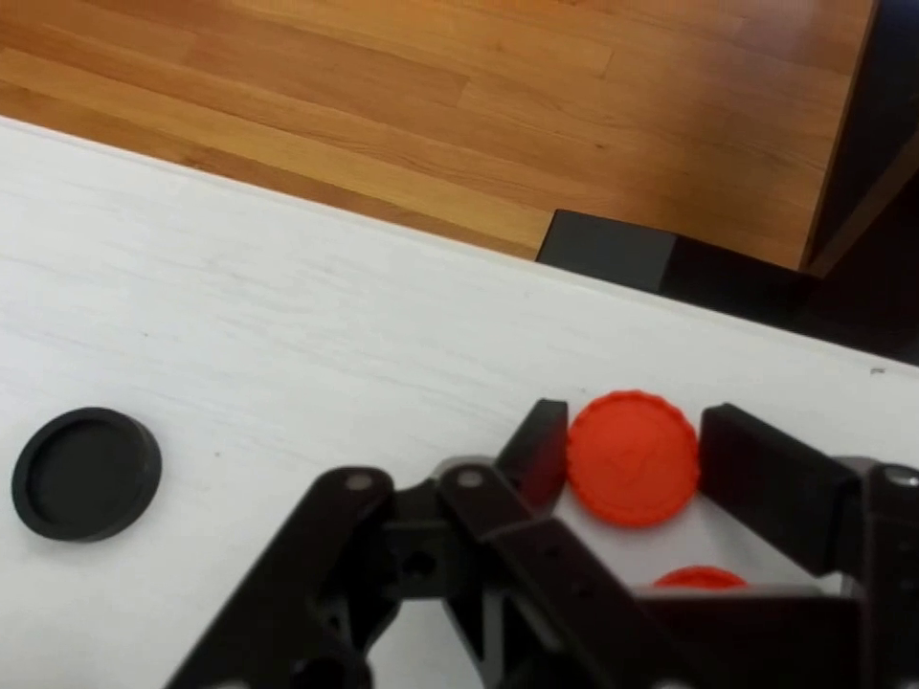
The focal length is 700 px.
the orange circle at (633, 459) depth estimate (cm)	16.2
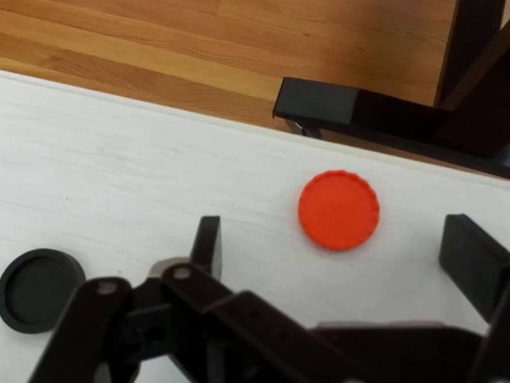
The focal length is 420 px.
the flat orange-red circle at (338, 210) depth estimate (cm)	16.6
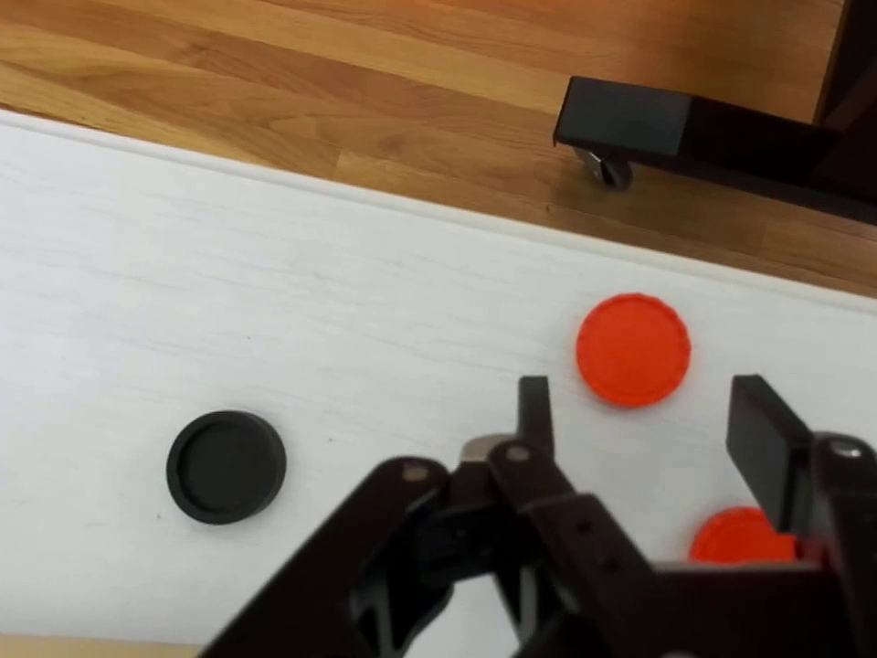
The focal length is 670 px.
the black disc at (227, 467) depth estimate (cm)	18.6
